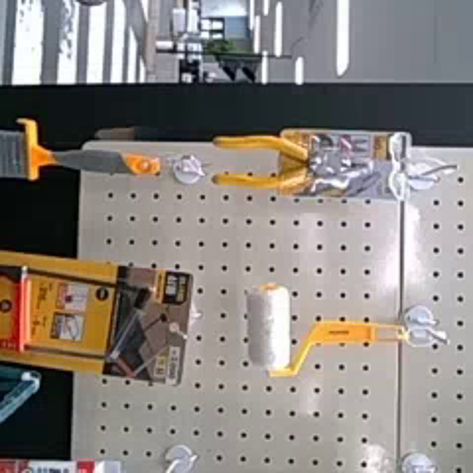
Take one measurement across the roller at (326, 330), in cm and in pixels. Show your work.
Real size ≈ 16.0 cm
Opposite edges: (249, 330), (405, 330)
Size in the image = 405 - 249 = 156 px
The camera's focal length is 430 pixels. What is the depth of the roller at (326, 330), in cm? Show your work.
Distance = focal length × real size / size in the image = 430 × 16.0 / 156 = 44.1 cm
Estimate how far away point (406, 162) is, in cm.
44.3
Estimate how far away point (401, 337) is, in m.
0.429
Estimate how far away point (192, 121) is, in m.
0.579
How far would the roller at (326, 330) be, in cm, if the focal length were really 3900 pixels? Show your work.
Distance = focal length × real size / size in the image = 3900 × 16.0 / 156 = 400.0 cm
